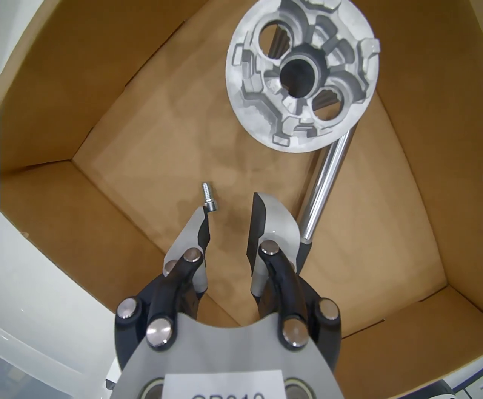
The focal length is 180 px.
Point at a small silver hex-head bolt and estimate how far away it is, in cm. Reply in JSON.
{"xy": [208, 197], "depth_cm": 14.0}
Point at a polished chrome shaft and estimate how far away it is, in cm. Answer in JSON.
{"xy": [326, 177], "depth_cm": 12.7}
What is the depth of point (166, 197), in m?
0.151
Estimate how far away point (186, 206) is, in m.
0.153
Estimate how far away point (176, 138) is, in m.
0.134
